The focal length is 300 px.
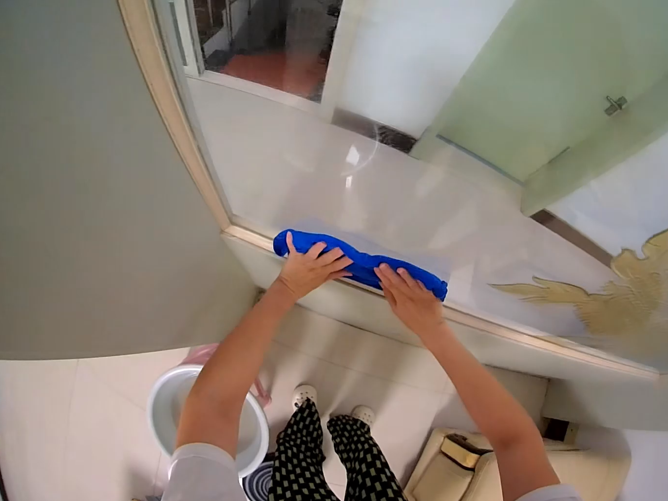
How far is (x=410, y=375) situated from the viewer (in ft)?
4.311

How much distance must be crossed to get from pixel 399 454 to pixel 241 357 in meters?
1.281

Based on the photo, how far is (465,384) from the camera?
0.372 m

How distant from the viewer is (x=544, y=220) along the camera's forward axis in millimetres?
1496

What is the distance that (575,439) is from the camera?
112.7 cm

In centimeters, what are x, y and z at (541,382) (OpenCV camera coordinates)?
(123.6, 82.6, 138.2)

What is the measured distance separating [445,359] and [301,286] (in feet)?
0.856

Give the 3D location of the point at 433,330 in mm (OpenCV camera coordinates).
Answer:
(151, 124, 433)

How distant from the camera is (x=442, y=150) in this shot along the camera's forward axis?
58.03 inches

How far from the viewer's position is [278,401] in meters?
1.215

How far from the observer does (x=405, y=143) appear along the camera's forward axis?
146.5 cm

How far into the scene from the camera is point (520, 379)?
1.379m

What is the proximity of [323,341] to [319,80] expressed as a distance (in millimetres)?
1277

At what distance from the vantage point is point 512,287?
38.1 centimetres

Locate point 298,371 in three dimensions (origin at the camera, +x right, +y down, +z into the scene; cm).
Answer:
(-16.5, 54.2, 127.6)

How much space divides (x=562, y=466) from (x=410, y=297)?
944 millimetres
